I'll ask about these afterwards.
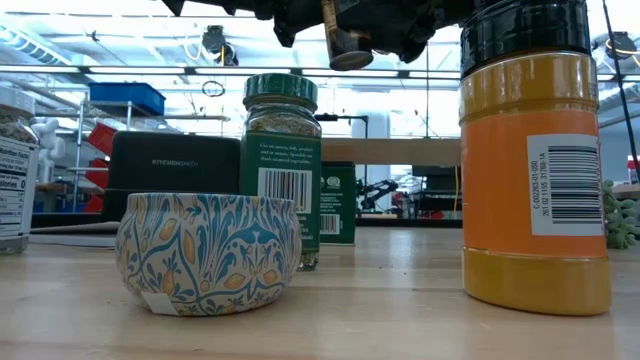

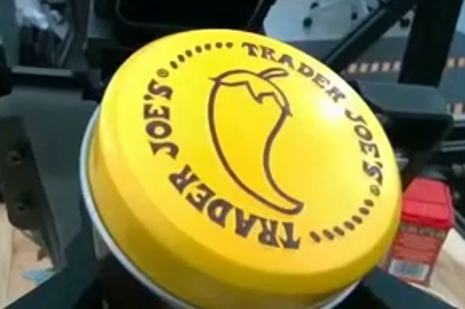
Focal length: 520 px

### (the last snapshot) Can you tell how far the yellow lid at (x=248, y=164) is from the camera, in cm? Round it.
roughly 7 cm

